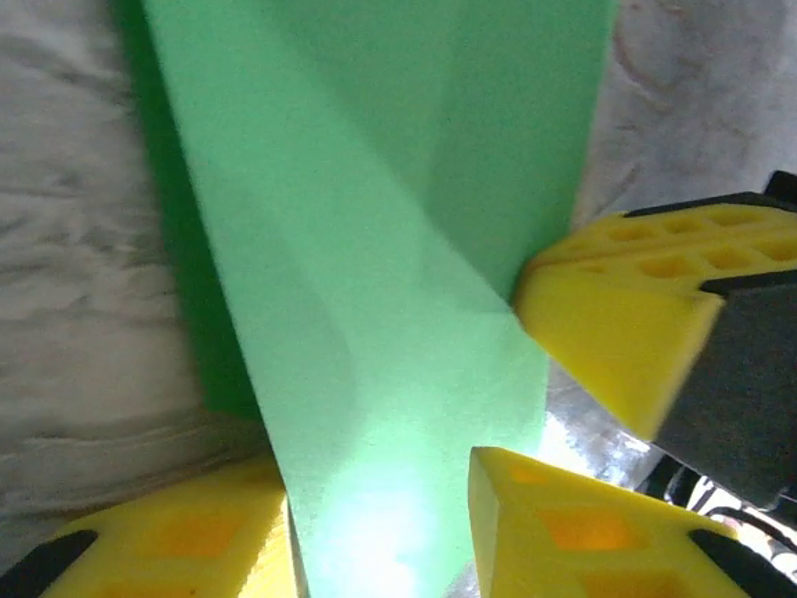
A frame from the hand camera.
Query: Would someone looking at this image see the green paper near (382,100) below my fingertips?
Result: no
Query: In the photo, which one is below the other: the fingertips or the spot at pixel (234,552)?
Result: the spot at pixel (234,552)
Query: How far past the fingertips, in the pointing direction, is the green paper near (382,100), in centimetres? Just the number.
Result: 1.6
